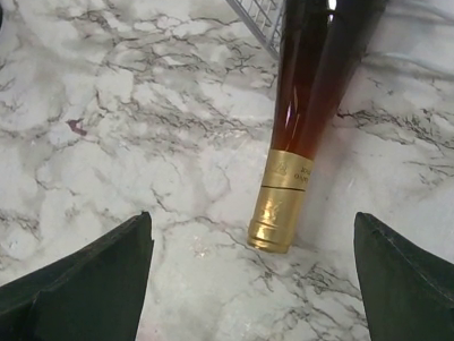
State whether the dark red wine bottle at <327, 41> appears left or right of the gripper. Right.
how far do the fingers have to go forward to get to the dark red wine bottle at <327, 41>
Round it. Around 15cm.
